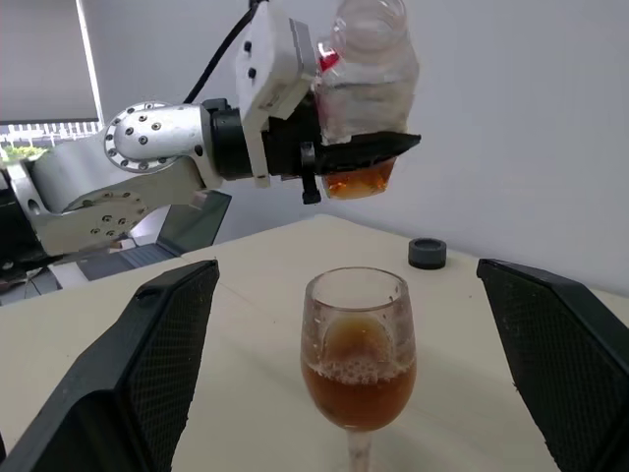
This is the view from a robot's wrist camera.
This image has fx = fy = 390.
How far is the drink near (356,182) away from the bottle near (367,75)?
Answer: 7.7 centimetres
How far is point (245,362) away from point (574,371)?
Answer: 38.5 centimetres
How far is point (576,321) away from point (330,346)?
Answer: 15.2 centimetres
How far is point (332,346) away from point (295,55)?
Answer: 15.0 centimetres
